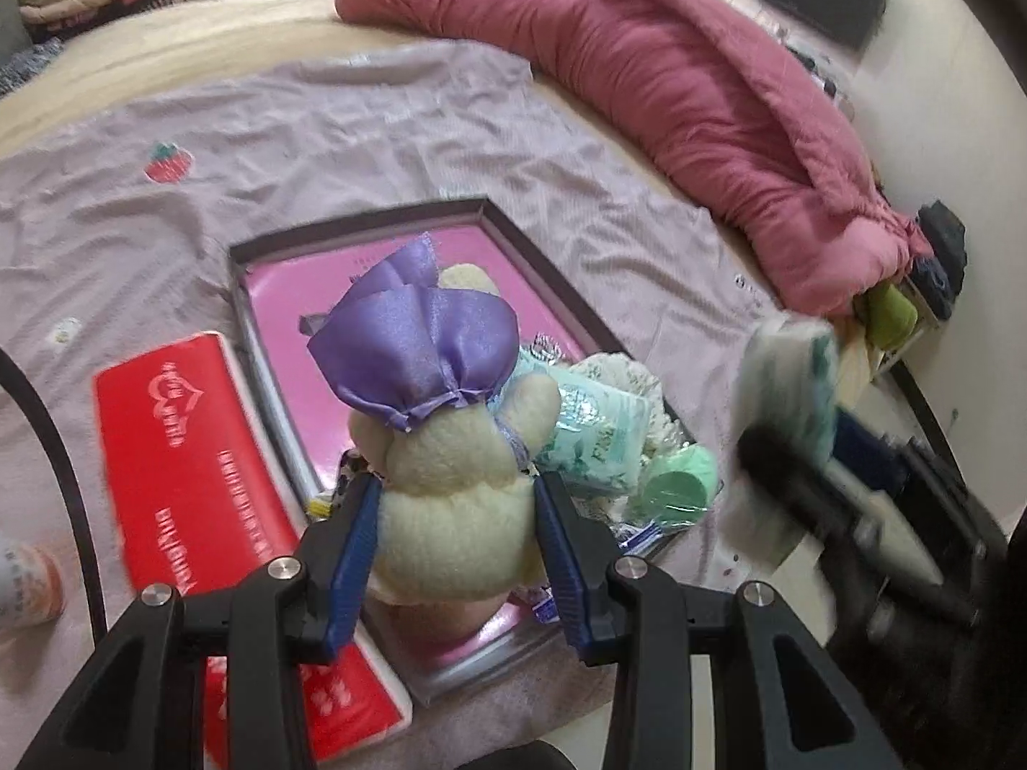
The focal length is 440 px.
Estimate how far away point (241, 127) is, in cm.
42.0
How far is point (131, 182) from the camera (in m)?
0.34
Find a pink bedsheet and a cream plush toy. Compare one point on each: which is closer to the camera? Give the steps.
Pink bedsheet: at (715, 101), depth ≈ 46.8 cm
Cream plush toy: at (455, 524), depth ≈ 10.9 cm
Compare the depths: 10.9 < 46.8
Closer to the camera: cream plush toy
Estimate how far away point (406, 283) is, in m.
0.12
